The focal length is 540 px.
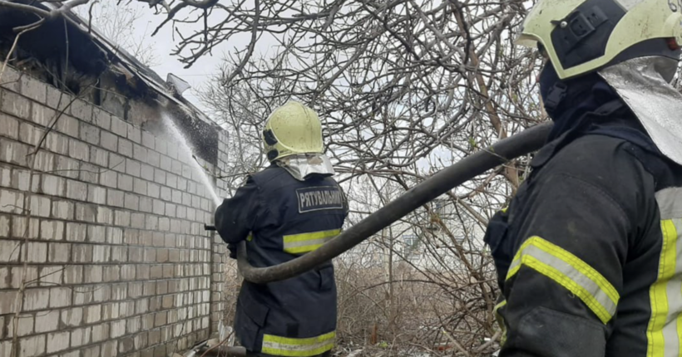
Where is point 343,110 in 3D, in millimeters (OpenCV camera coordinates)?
(25, -592, 4684)

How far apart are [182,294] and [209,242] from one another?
3.52ft

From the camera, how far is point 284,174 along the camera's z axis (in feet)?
11.0

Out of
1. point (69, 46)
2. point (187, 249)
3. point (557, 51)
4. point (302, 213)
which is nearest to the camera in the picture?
point (557, 51)

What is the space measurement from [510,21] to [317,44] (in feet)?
5.11

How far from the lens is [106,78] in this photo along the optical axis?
4.52 metres

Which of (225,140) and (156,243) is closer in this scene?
(156,243)

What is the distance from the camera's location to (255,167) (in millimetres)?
5023

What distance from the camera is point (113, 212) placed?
4434 millimetres

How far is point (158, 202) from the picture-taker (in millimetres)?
5395

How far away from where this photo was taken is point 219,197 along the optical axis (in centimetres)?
754

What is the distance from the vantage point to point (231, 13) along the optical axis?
3436mm

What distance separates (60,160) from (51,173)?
0.47 feet

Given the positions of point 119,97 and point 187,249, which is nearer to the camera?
point 119,97

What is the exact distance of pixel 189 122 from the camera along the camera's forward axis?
6.43 meters

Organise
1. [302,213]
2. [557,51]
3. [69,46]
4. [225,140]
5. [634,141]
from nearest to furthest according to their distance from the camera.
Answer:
[634,141], [557,51], [302,213], [69,46], [225,140]

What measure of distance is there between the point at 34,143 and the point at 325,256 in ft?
7.18

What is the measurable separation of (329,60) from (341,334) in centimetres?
350

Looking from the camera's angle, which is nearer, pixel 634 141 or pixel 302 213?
pixel 634 141

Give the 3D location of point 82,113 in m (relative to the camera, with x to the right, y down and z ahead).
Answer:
(-1.93, -0.49, 4.06)

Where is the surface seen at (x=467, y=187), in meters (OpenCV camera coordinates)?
(1.03, 0.07, 4.41)

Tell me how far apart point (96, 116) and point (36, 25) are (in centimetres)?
178

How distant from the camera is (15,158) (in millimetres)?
3246
